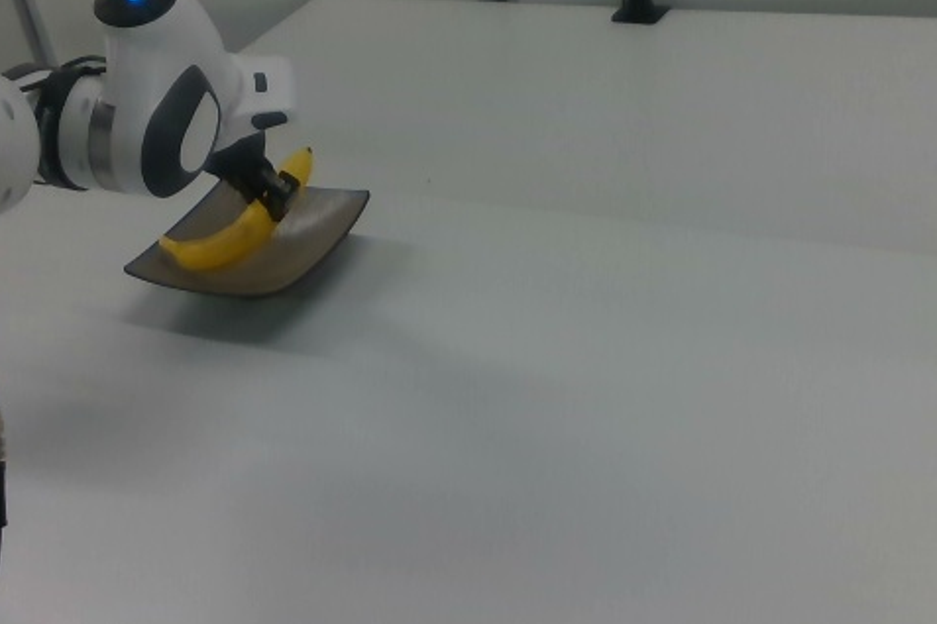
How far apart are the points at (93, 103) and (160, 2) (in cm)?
9.7
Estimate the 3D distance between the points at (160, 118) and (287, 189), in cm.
23.6
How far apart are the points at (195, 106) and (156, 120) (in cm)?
3.7
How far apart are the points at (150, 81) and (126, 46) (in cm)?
3.3
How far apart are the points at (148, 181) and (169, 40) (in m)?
0.116
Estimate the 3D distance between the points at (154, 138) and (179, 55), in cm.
7.6
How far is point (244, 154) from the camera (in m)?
1.143
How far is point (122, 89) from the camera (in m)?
0.957
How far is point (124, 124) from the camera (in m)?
0.954
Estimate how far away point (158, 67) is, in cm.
96.4
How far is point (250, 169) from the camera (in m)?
1.168
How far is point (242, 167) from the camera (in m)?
1.155
